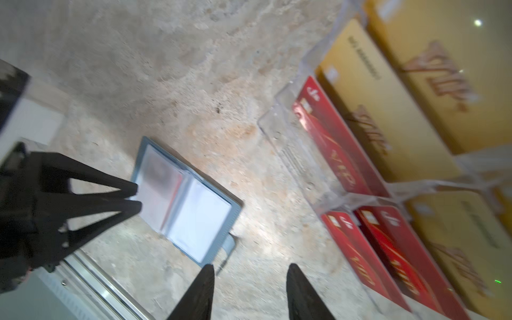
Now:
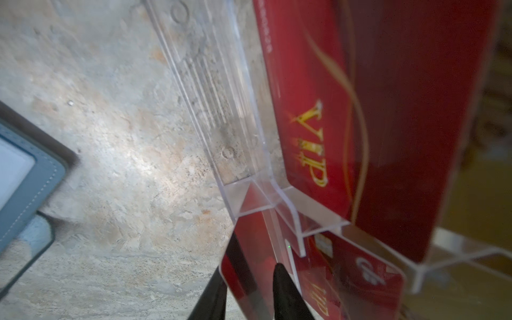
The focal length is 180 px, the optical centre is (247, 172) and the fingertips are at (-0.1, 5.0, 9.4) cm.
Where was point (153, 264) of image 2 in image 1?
[279, 267]
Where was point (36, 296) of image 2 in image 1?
[223, 288]
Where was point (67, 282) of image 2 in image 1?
[237, 278]
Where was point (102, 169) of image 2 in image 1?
[252, 207]
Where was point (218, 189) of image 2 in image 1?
[310, 208]
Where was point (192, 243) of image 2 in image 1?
[301, 250]
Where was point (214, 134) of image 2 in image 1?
[300, 178]
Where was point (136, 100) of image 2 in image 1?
[264, 172]
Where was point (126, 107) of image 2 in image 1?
[260, 176]
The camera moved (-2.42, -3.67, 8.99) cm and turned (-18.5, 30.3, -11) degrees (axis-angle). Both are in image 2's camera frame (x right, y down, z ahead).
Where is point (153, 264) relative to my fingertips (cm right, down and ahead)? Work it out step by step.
Same point in image 1: (279, 267)
Lens distortion: small
Corrected for the turn = (279, 267) rotated by (18.5, -30.3, 11) degrees = (169, 200)
Shift in y = 200 - 264 = -64 px
Pixels from centre = 200 - 172 = 28 px
Depth = (focal length * move down - pixels from centre * move ahead) / shift = (180 * (-3.67) - 28 * 8.99) / (-64) = (-660.6 - 251.72) / (-64) = -912.32 / (-64) = 14.3 cm
Right of the camera ~ -7.4 cm
Down from the camera ~ 6.8 cm
Offset = (right, down, depth) - fingertips = (-7.4, 6.8, 14.3) - (-0.1, 5.0, 9.4) = (-7.3, 1.8, 4.9) cm
Between the fingers? no
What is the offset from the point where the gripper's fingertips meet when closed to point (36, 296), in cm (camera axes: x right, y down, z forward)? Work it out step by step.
Same point in image 1: (223, 288)
Lens distortion: small
Corrected for the turn = (223, 288) rotated by (18.5, -30.3, 11) degrees = (99, 219)
Shift in y = 219 - 296 = -77 px
Pixels from centre = 219 - 172 = 47 px
Depth = (focal length * move down - pixels from centre * move ahead) / shift = (180 * (-3.67) - 47 * 8.99) / (-77) = (-660.6 - 422.53) / (-77) = -1083.13 / (-77) = 14.1 cm
Right of the camera ~ -16.7 cm
Down from the camera ~ 9.2 cm
Offset = (right, down, depth) - fingertips = (-16.7, 9.2, 14.1) - (-0.1, 5.0, 9.4) = (-16.6, 4.2, 4.7) cm
Between the fingers? no
